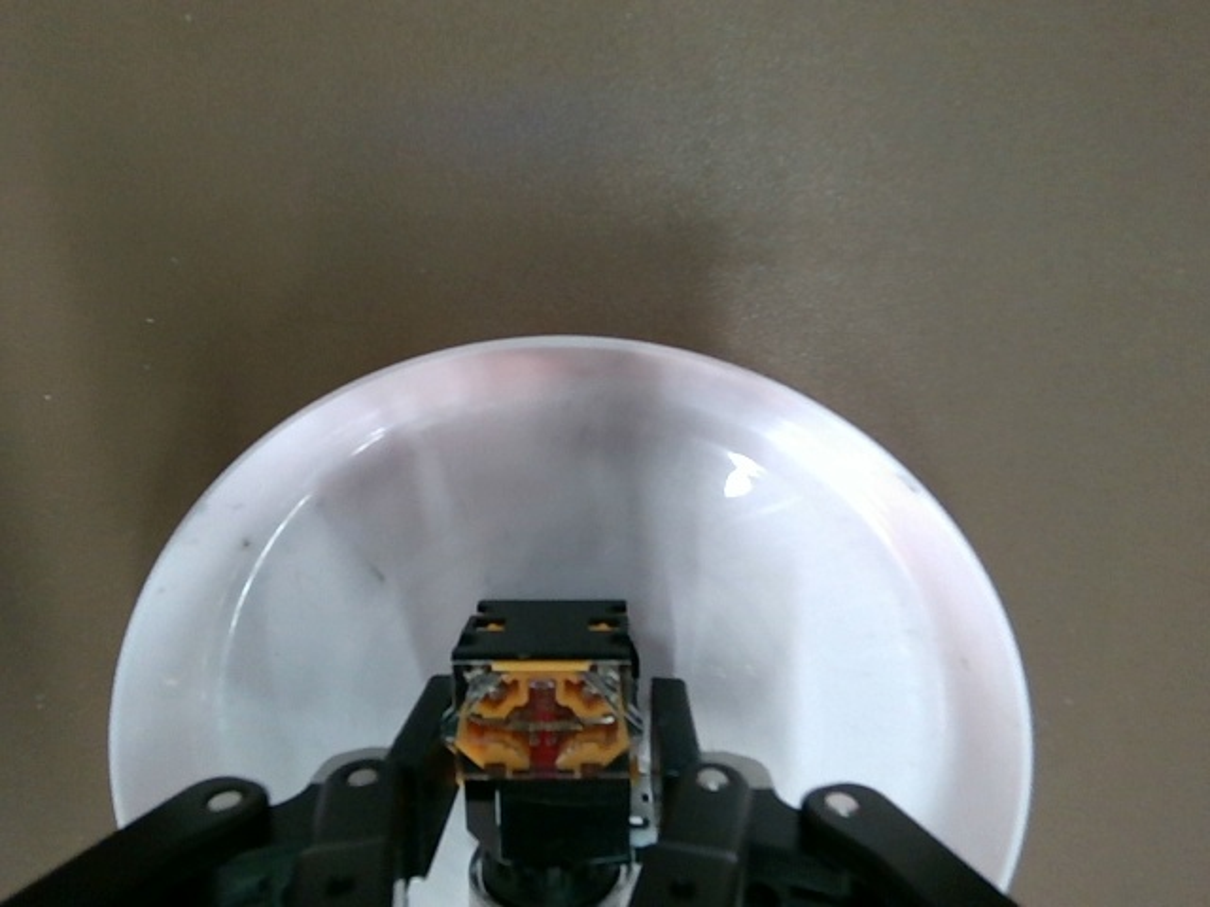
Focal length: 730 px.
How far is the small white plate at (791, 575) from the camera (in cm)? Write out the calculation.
Physical size ≈ 16.4 cm
Opposite edges: (156, 566), (1008, 626)
Apparent size = √((1008 − 156)² + (626 − 566)²) = 854 px
Depth = focal length × physical size / apparent size = 730 × 16.4 / 854 = 14.0 cm
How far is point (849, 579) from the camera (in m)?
0.147
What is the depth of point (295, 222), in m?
0.140
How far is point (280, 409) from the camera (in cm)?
14.8
